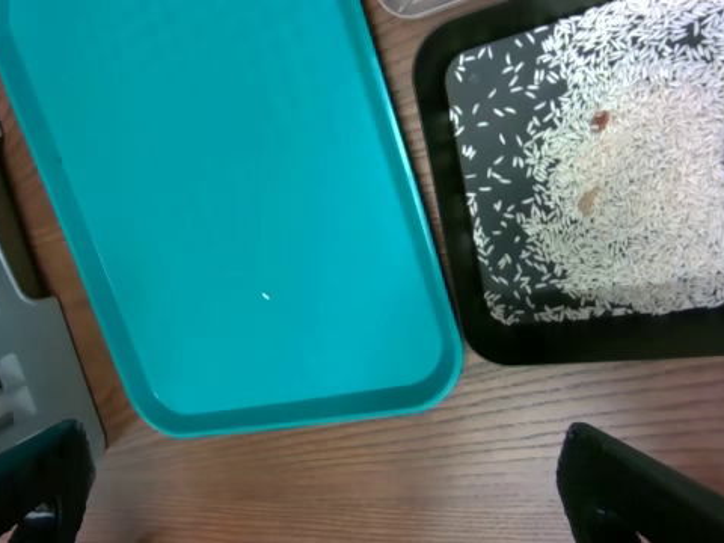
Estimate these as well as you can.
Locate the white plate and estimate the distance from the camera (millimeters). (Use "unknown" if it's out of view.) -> unknown
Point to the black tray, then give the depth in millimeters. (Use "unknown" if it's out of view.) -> (x=496, y=284), 311 mm
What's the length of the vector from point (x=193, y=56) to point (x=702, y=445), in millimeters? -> 406 mm
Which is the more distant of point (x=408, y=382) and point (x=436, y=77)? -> point (x=408, y=382)
